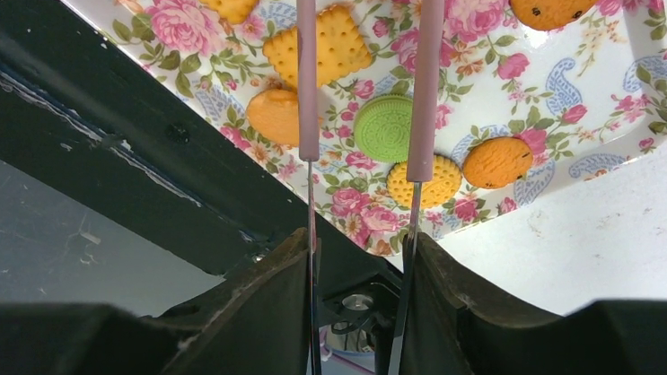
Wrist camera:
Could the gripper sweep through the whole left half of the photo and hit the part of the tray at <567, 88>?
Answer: no
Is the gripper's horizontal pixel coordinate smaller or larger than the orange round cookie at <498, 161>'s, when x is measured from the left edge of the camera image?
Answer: smaller
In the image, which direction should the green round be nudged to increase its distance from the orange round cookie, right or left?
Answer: left
